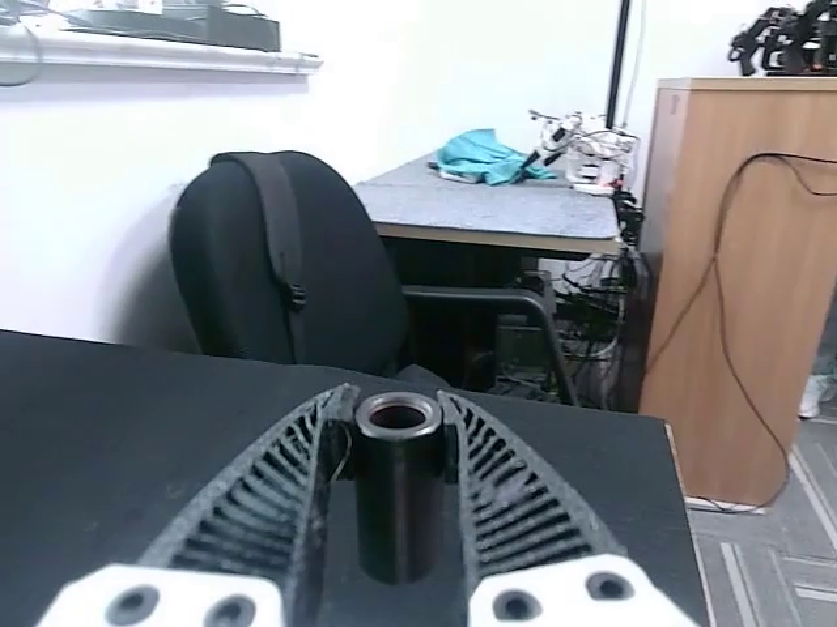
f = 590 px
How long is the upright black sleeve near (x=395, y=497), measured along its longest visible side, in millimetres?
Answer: About 42 mm
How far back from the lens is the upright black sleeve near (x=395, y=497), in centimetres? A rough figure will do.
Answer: About 12 cm
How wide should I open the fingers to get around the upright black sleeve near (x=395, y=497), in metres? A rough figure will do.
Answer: About 0.02 m
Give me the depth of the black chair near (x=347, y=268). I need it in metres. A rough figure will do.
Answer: About 0.91 m
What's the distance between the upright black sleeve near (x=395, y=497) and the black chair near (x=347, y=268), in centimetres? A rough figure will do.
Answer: About 80 cm
